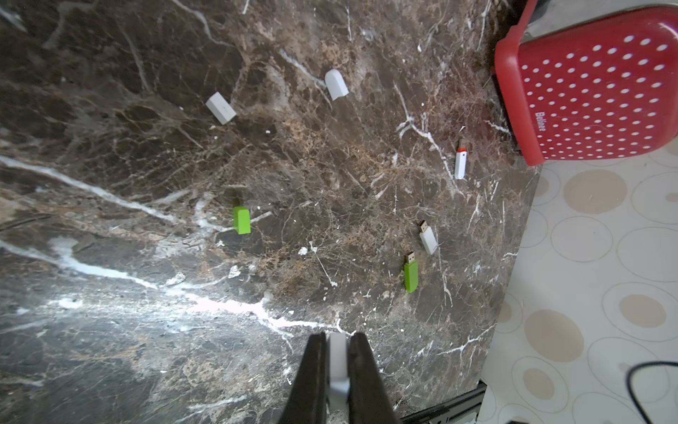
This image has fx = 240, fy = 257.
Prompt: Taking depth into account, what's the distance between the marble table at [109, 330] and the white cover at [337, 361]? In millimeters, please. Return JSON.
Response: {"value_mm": 166}

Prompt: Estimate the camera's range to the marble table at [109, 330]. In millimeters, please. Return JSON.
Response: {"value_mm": 153}

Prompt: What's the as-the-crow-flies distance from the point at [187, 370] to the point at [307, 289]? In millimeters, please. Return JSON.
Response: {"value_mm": 110}

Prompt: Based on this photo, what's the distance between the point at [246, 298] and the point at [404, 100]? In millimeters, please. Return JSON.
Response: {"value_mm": 257}

